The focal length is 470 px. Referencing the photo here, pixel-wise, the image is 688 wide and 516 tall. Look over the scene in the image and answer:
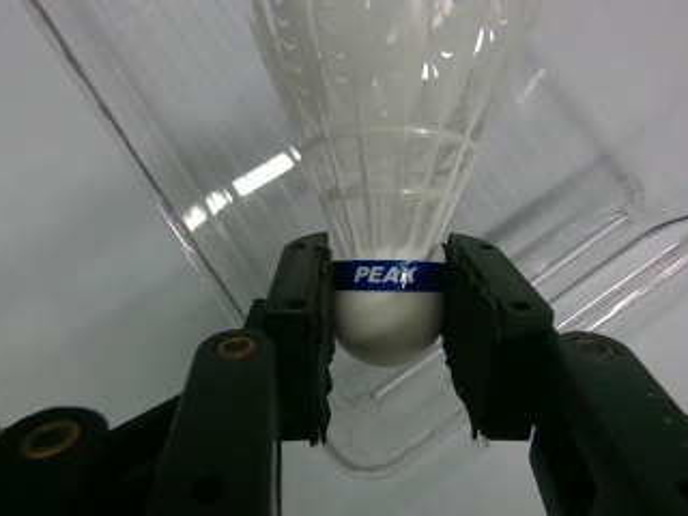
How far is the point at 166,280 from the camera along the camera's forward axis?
0.176 meters

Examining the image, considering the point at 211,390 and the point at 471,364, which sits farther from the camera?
the point at 471,364

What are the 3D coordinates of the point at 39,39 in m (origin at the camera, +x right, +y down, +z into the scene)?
(-0.123, -0.089, 0.186)

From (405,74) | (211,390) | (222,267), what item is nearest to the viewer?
(211,390)

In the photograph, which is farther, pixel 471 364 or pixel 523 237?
pixel 523 237

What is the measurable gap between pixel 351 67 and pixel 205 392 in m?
0.060

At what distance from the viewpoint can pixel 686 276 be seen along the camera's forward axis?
0.600 ft

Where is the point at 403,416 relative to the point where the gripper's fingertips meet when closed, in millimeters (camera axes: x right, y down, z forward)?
(11, 51, 58)

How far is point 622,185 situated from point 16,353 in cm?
24.3

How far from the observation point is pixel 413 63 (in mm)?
83

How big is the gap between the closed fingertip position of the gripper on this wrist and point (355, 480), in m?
0.091

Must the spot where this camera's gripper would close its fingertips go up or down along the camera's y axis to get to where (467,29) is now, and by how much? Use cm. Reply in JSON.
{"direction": "up", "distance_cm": 4.7}

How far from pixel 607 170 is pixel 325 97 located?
0.149 metres

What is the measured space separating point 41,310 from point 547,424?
0.175 meters

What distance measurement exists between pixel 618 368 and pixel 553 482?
0.019m

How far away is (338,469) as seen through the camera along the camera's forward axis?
0.166 metres

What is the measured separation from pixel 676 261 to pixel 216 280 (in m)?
0.181

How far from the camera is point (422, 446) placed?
0.169 meters

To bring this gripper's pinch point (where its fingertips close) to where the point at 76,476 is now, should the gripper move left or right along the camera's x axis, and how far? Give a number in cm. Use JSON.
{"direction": "left", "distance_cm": 4.1}

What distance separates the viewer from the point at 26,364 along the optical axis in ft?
0.555

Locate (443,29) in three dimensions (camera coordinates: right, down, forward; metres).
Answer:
(0.018, -0.040, 0.082)

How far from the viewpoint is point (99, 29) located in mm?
188

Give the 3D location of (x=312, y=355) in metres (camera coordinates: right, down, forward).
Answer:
(-0.005, 0.016, 0.078)

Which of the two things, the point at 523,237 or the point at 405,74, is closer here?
the point at 405,74

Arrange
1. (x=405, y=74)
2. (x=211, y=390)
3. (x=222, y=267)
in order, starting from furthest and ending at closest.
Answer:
(x=222, y=267) > (x=405, y=74) > (x=211, y=390)

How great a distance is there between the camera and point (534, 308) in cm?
7.6

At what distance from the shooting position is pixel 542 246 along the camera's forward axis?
0.597 feet
